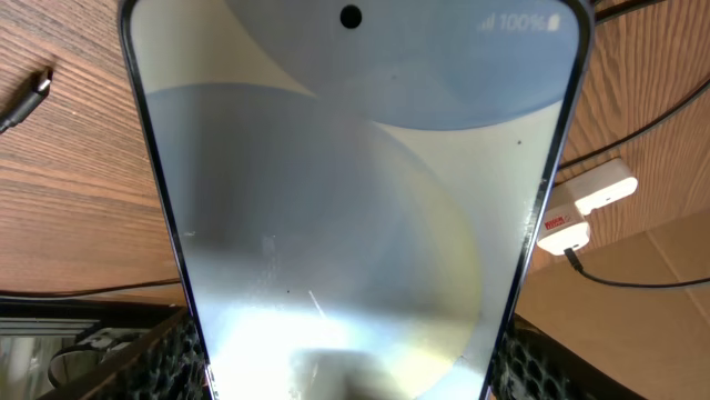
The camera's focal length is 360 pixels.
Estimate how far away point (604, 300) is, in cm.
64.7
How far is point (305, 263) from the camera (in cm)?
7.6
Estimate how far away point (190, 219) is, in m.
0.07
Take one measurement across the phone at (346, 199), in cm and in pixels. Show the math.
Actual span ≈ 7.4 cm
Edges: (161, 199), (545, 199)
Span in pixels = 545 - 161 = 384 px
